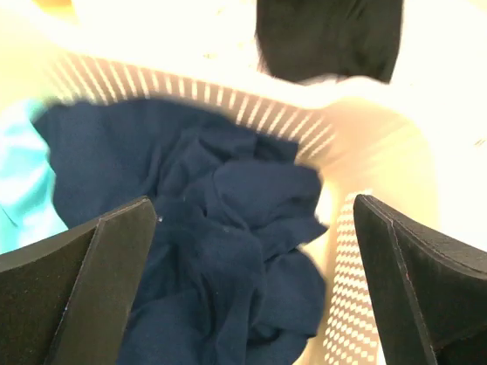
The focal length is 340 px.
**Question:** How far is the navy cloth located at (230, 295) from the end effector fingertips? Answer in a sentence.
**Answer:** From the end effector fingertips to the navy cloth located at (230, 295) it is 0.083 metres.

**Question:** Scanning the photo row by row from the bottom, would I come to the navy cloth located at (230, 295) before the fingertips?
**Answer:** Yes.

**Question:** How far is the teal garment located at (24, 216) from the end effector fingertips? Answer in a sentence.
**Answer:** From the end effector fingertips to the teal garment located at (24, 216) it is 0.244 metres.

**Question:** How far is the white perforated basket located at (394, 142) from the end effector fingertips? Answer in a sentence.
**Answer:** From the end effector fingertips to the white perforated basket located at (394, 142) it is 0.154 metres.

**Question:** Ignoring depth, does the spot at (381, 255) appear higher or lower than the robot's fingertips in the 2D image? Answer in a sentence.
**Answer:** In the 2D image, the spot at (381, 255) appears lower than the robot's fingertips.

